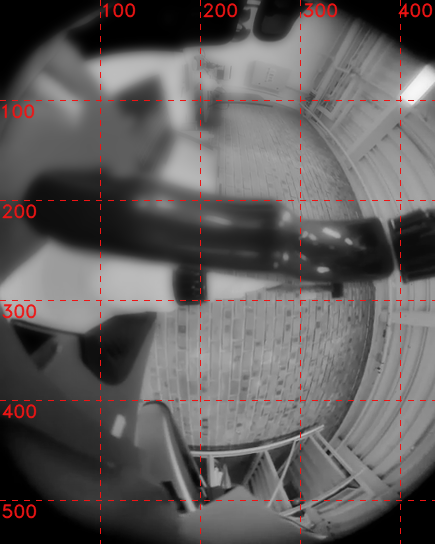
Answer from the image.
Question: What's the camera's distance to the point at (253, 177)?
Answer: 0.723 m

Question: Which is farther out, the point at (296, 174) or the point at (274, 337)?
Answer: the point at (296, 174)

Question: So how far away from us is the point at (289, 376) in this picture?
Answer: 0.597 m

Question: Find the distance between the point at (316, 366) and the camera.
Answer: 0.610 m

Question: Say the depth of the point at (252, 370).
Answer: 0.594 m

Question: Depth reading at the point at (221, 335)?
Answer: 0.606 m

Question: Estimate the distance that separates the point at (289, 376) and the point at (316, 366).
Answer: 0.217 m

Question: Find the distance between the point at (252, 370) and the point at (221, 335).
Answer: 0.281 m

